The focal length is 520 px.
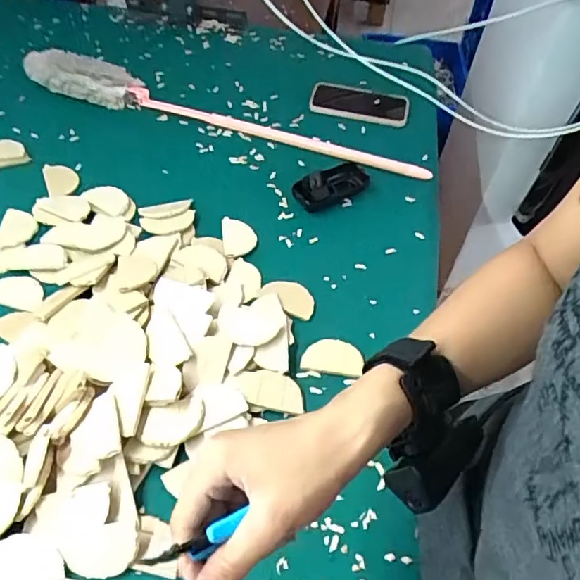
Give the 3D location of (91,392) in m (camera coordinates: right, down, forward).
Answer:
(-0.188, 0.097, 0.494)

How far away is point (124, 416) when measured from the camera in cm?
49.0

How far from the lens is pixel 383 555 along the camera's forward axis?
0.456 meters

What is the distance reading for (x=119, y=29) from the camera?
955 millimetres

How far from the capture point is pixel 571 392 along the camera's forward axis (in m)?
0.209

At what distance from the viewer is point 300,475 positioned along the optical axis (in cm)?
26.6

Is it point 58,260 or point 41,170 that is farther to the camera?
point 41,170

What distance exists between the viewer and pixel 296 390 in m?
0.546

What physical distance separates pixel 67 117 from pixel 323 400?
23.82 inches

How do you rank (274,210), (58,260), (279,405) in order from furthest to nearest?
1. (274,210)
2. (58,260)
3. (279,405)

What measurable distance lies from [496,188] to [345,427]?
3.000 ft

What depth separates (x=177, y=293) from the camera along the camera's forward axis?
568 mm

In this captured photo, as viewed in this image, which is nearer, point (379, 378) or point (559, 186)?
point (379, 378)

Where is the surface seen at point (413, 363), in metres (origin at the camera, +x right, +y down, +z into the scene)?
(0.071, 0.042, 0.300)

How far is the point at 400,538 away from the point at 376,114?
63.4 centimetres

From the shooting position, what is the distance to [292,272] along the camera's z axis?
0.651 meters

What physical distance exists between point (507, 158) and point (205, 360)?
76.5 centimetres

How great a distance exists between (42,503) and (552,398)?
423 millimetres

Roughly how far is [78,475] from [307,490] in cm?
27.2

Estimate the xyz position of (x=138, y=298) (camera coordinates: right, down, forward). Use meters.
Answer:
(-0.167, 0.009, 0.574)

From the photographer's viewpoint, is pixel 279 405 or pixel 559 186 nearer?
pixel 279 405

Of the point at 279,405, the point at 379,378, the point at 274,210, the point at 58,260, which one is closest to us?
the point at 379,378

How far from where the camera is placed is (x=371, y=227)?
70.2 cm
